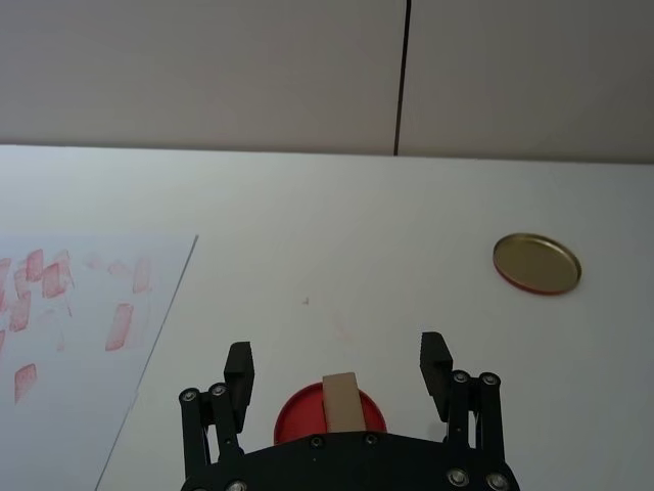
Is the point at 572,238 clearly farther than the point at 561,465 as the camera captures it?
Yes

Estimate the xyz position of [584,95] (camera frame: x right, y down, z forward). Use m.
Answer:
(0.255, -0.148, 0.394)

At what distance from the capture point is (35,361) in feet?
0.92

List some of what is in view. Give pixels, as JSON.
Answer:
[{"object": "stamp", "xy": [342, 402]}]

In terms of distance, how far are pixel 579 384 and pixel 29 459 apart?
0.34 meters

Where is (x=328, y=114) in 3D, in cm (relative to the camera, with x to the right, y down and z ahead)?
(0.3, -14.2, 43.2)

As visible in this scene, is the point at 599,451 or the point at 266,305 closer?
the point at 599,451

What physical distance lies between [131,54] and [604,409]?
500 millimetres

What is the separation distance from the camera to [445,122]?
1.402 feet

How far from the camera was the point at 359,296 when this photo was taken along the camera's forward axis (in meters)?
0.32

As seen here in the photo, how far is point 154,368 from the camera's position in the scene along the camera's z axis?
0.909 feet

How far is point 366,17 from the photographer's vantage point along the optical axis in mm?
364

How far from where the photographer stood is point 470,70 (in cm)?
38.8

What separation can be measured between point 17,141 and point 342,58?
405 mm

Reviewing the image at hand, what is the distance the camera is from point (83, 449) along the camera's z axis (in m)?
0.24

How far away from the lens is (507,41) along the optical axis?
367mm

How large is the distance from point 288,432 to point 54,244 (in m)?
0.28

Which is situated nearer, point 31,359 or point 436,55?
point 31,359
